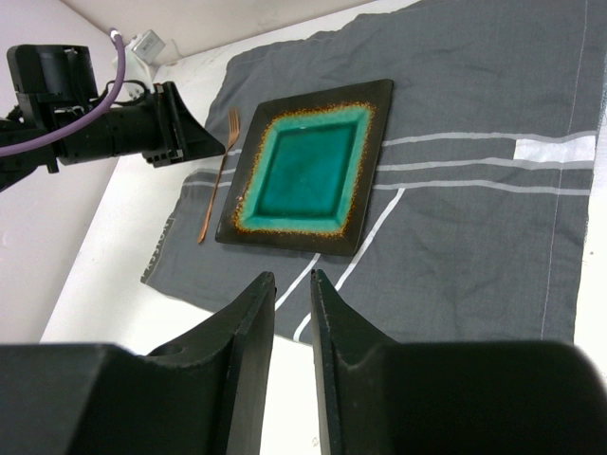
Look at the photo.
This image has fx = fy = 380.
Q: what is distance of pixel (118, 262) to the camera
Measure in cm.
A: 64.2 centimetres
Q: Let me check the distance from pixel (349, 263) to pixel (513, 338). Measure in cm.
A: 16.0 centimetres
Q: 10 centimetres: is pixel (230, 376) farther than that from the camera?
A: Nope
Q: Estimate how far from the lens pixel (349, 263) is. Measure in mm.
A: 379 millimetres
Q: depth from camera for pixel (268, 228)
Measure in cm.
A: 44.7 centimetres
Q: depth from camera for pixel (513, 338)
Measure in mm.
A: 266 millimetres
